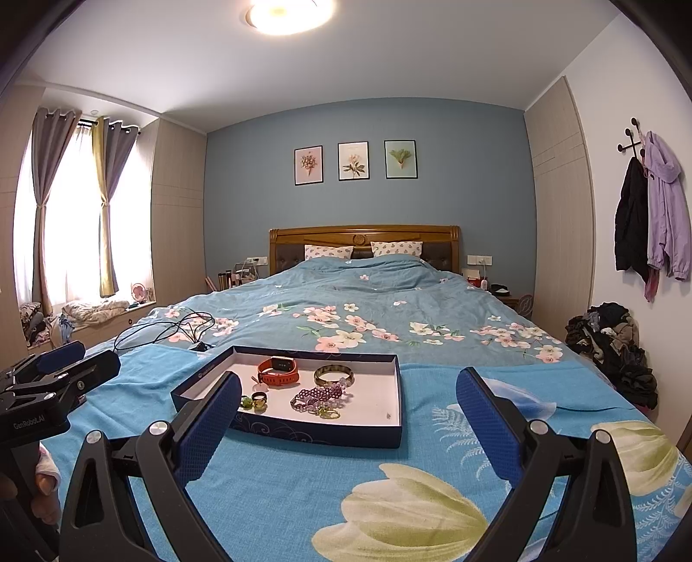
The surface at (472, 162) to the surface at (227, 148), how far?

2.64 metres

Can you tell how far the surface at (342, 241) is from the camera?

2.38 metres

What's the camera depth reading for the surface at (346, 491)?

0.20 metres

Could you figure out which of the surface at (472, 162) and the surface at (263, 485) is farther away?

the surface at (472, 162)

